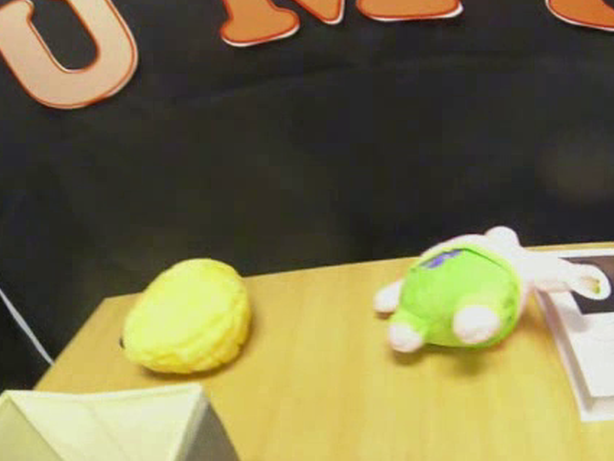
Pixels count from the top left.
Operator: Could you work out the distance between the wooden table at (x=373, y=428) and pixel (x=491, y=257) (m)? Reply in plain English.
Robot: The Euclidean distance from the wooden table at (x=373, y=428) to pixel (x=491, y=257) measures 0.21 m.
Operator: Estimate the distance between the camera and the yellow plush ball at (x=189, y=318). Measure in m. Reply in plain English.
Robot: Relative to the camera, the yellow plush ball at (x=189, y=318) sits at a depth of 0.49 m.
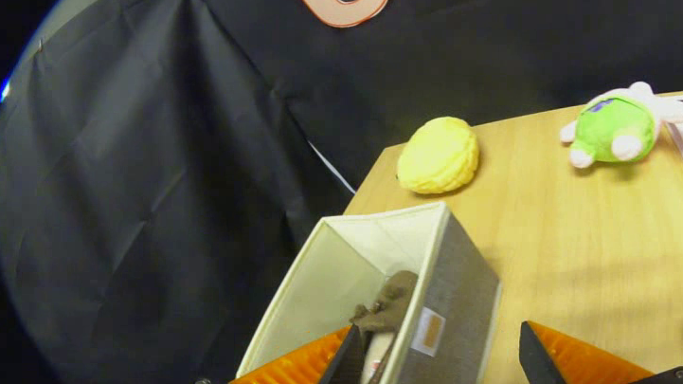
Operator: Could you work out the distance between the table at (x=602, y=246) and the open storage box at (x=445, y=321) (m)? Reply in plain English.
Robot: The Euclidean distance from the table at (x=602, y=246) to the open storage box at (x=445, y=321) measures 0.23 m.
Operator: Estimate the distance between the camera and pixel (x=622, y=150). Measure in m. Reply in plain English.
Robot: Relative to the camera, pixel (x=622, y=150) sits at a depth of 0.25 m.
